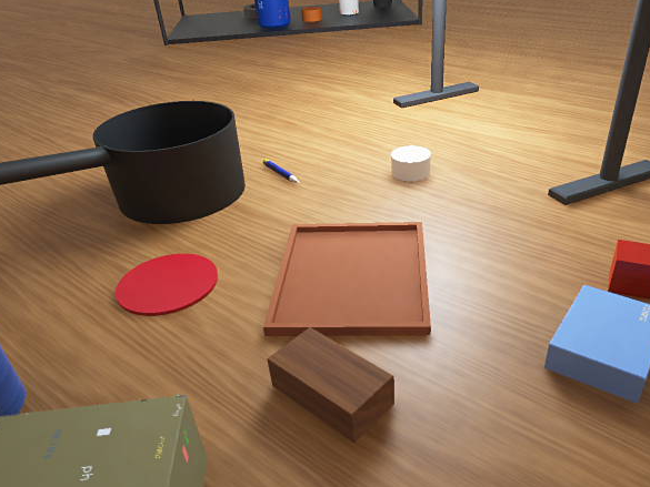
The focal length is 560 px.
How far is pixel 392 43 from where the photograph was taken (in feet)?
4.413

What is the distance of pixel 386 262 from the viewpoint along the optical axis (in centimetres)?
57.8

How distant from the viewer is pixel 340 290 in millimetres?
545

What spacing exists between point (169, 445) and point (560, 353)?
0.292 meters

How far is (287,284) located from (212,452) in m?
0.199

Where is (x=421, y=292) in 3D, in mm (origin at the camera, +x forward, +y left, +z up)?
(519, -91, -46)

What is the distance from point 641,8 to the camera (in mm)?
569

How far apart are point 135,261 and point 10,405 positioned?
22.0cm

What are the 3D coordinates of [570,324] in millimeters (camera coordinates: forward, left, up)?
(439, -200, -66)

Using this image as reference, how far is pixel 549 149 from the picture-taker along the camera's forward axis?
0.786 m

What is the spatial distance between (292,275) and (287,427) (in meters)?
0.191

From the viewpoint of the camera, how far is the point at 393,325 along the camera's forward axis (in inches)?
19.01

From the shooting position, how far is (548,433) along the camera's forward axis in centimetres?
38.5

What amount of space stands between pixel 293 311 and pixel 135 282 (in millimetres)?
178

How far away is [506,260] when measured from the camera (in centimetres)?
56.8

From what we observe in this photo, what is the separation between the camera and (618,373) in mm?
396

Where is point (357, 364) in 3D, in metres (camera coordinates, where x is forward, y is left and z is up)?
(0.418, -0.024, -0.092)
